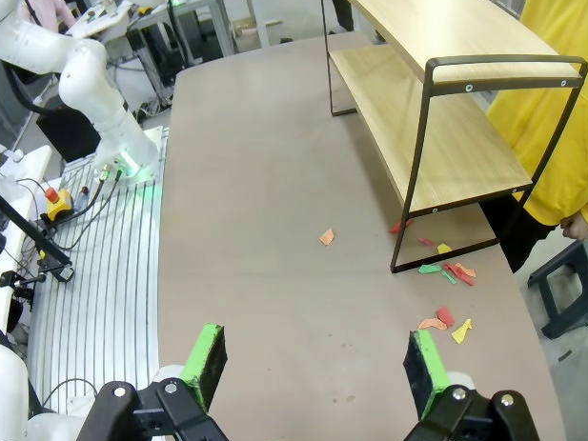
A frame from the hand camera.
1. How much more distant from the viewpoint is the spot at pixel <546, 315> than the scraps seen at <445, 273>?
Approx. 64.3 centimetres.
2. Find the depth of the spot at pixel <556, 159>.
Approx. 50.0 centimetres.
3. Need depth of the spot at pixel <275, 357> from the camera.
Approx. 47.7 centimetres.
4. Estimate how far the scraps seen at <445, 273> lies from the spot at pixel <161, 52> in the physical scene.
Approx. 263.4 centimetres.
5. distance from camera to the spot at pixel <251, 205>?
Approx. 64.1 centimetres.
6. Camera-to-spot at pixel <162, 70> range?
Approx. 221.1 centimetres.
